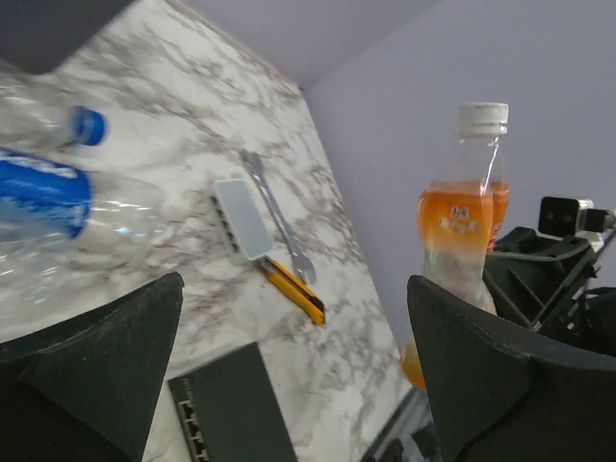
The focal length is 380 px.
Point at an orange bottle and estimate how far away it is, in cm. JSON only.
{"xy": [465, 202], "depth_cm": 21.8}
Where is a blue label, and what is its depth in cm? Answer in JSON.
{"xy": [45, 190], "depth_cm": 23.1}
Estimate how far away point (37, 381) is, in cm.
7.0
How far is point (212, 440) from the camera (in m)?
0.301
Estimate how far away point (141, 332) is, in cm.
11.3
